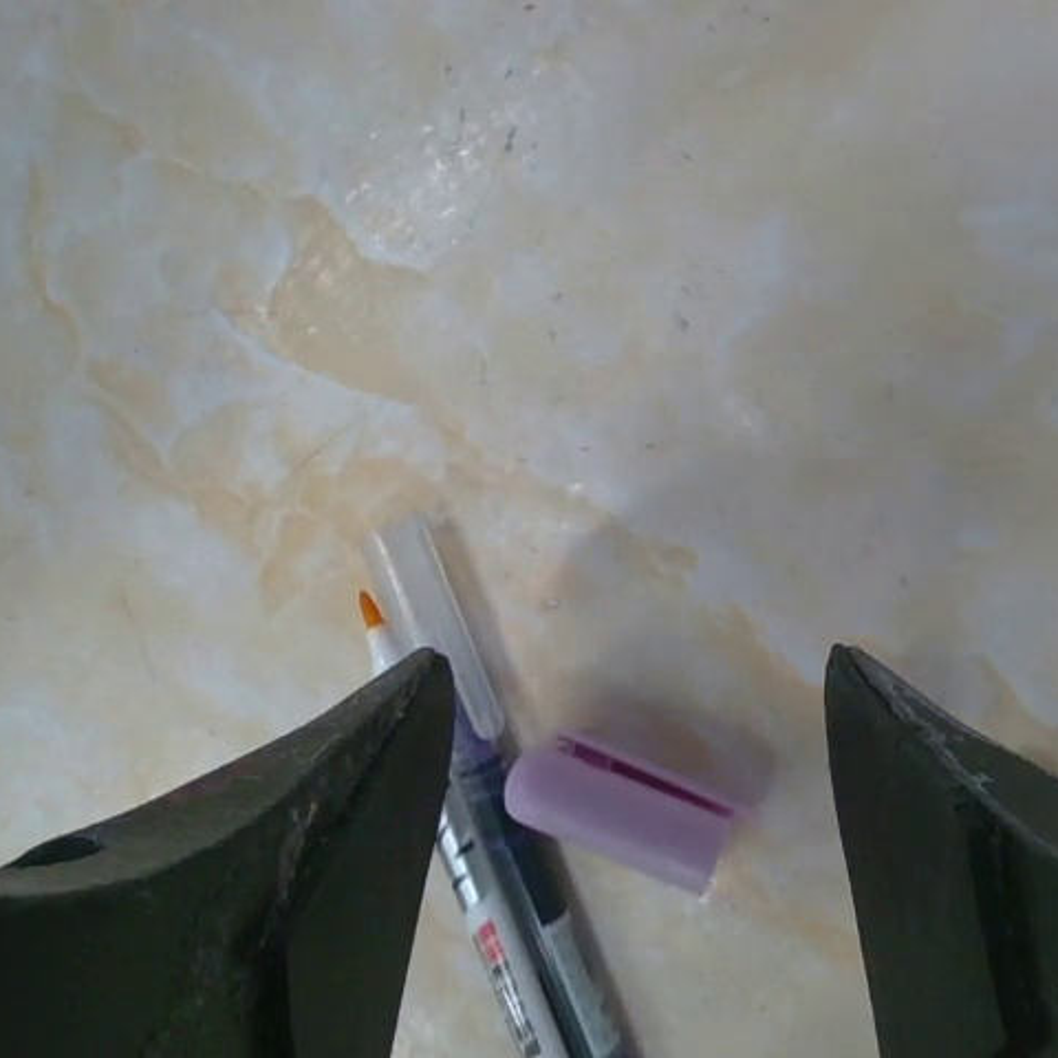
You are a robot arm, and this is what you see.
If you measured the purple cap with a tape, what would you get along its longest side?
Physically, the purple cap is about 1.5 inches in length.

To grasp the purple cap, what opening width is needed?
A gripper closing on the purple cap needs an opening of about 0.7 inches.

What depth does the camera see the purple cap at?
From where the picture was taken, the purple cap is about 6.6 inches away.

